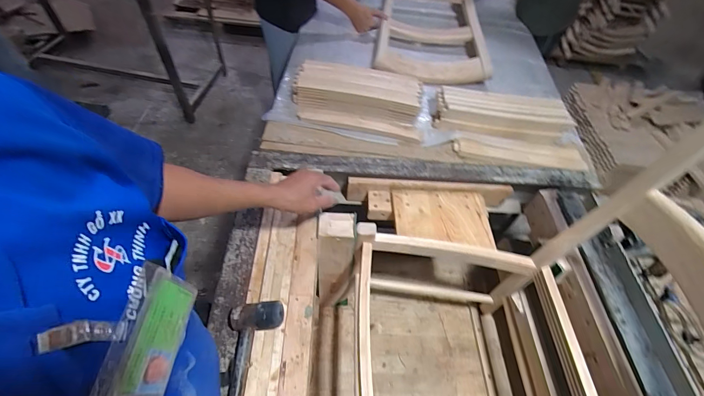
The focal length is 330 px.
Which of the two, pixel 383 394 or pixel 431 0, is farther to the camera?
pixel 431 0

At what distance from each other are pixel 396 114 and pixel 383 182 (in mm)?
274

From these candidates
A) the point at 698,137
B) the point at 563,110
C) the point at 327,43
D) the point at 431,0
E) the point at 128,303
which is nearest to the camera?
the point at 128,303

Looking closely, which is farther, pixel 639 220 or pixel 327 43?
pixel 327 43

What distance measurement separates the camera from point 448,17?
4.935ft

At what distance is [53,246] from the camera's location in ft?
0.68

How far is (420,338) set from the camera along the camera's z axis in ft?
3.44

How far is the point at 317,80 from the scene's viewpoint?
102.1cm

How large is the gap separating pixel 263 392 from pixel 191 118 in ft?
6.30

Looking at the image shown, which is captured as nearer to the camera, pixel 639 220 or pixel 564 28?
pixel 639 220

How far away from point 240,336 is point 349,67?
84.4 centimetres

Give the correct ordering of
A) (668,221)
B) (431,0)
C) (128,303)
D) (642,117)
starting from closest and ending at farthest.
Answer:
(128,303) → (668,221) → (431,0) → (642,117)

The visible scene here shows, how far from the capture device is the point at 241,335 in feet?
1.90

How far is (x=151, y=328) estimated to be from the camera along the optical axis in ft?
0.86

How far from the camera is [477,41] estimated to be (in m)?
1.19

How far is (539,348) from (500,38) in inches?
45.33

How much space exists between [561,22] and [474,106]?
0.76 meters

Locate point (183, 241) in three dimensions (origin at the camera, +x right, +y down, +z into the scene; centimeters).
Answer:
(-15.6, 4.0, 30.9)

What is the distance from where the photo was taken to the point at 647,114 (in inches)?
71.38

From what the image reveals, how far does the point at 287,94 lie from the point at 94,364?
1.02m

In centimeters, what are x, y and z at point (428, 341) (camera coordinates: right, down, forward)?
(23.9, 44.9, 104.5)

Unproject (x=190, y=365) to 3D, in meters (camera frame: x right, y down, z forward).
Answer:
(-0.180, 0.187, 0.373)

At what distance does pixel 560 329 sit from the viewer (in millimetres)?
734
